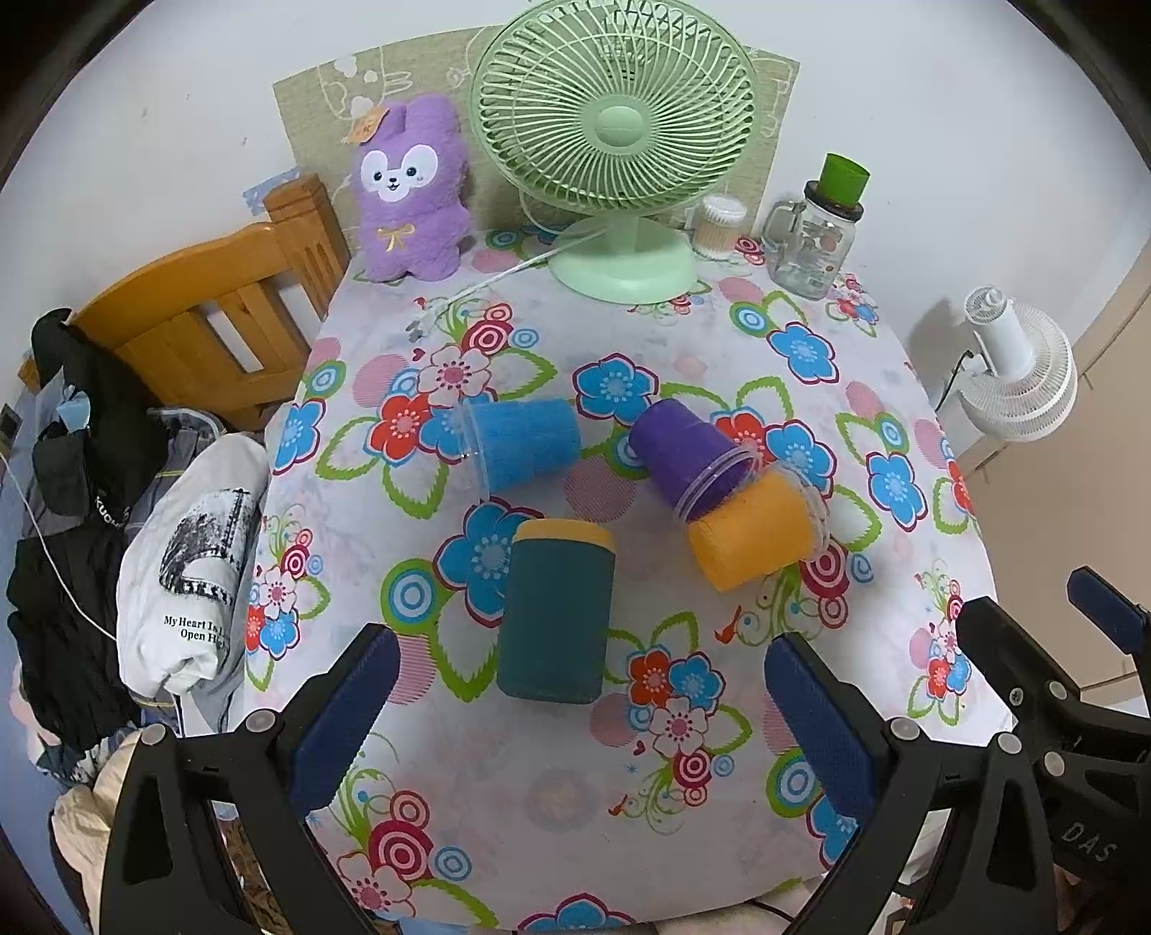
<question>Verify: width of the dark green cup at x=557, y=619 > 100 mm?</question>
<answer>no</answer>
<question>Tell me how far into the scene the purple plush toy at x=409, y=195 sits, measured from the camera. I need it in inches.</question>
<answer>14.0 in</answer>
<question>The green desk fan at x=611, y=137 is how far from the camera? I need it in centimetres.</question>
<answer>23.4 cm</answer>
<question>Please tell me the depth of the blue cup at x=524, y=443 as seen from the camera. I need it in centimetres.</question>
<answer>29.9 cm</answer>
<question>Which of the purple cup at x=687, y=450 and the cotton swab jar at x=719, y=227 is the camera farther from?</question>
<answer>the cotton swab jar</answer>
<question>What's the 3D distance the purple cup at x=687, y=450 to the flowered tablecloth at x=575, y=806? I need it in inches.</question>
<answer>10.0 in</answer>
